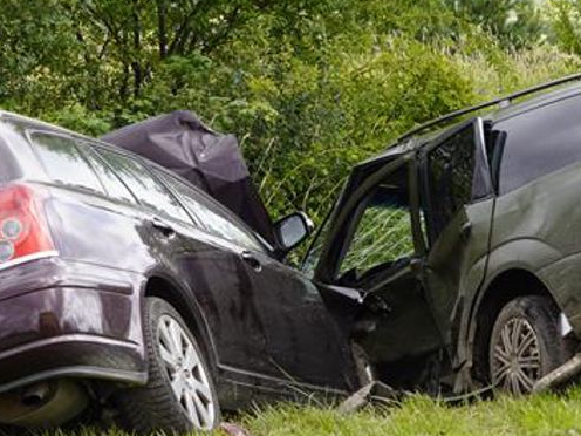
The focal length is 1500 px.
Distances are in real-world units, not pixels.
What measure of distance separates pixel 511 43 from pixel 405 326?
1278 centimetres

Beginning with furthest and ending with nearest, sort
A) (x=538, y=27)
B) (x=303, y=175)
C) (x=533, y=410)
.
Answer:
(x=538, y=27)
(x=303, y=175)
(x=533, y=410)

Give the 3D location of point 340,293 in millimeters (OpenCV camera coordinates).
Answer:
(326, 494, 9785)

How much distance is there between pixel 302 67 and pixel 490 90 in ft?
12.7

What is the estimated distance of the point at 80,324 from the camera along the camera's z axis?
5.88m

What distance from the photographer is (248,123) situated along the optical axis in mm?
13824

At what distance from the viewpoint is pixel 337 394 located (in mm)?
8963

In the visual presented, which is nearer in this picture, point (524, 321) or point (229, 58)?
point (524, 321)

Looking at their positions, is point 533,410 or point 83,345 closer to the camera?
point 83,345

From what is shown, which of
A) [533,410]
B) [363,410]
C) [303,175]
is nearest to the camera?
[533,410]

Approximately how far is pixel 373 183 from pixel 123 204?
3.12 meters

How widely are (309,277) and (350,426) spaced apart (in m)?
3.36

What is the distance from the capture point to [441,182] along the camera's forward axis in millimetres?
8875

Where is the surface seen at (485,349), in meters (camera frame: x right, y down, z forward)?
(1.09, 0.73, 8.33)

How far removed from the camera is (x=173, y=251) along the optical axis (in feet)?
22.9

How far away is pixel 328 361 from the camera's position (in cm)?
909

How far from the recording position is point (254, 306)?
8.01 meters

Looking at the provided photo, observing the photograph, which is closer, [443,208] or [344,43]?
[443,208]

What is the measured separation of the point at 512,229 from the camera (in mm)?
7912

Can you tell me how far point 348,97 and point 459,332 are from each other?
22.8 feet

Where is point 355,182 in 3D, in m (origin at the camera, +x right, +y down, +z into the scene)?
(0.43, -0.24, 9.95)

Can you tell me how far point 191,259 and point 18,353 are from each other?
1575 mm

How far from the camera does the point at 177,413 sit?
6264 mm
